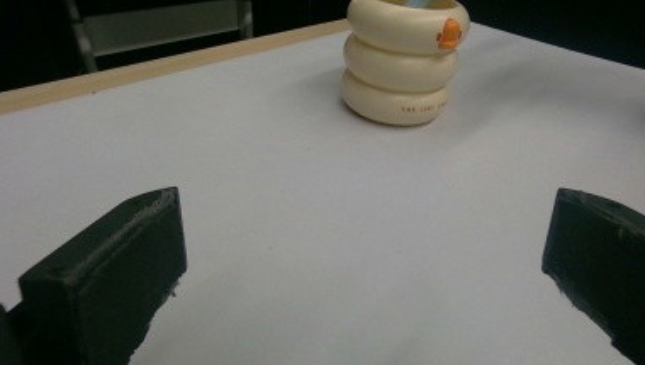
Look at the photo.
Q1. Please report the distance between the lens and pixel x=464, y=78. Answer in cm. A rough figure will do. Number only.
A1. 43

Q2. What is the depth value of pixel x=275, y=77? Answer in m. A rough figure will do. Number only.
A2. 0.40

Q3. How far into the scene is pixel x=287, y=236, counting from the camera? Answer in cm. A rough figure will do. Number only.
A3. 22

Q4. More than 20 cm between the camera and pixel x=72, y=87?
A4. yes

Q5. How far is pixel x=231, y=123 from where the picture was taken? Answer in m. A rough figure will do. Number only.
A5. 0.32

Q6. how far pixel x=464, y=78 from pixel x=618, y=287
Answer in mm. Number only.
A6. 411

